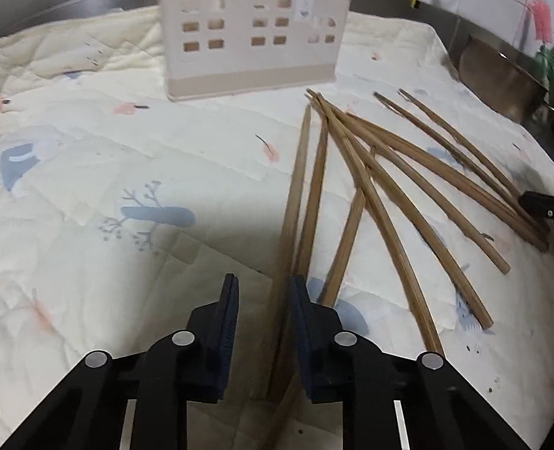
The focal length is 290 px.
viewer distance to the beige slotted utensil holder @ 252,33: 21.7 cm
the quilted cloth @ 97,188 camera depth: 17.0 cm
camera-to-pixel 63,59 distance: 20.4 cm
